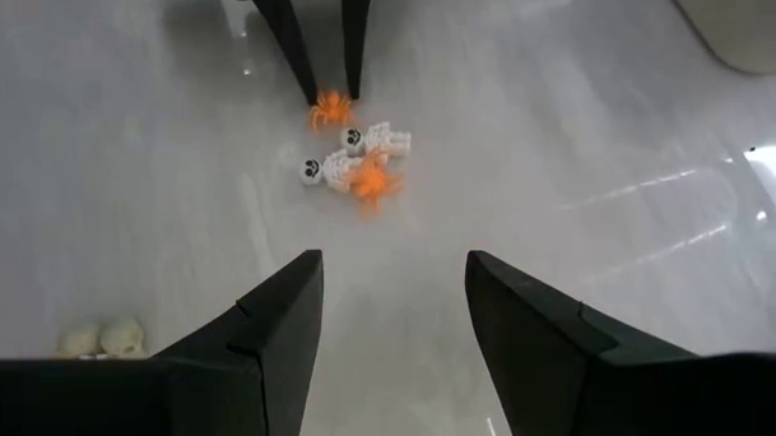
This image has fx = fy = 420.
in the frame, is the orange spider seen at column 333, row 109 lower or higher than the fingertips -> higher
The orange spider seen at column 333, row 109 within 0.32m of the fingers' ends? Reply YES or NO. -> YES
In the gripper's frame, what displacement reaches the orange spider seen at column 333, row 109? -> 0.027m left, 0.026m up, 0.124m forward
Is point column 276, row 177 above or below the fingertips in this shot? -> above
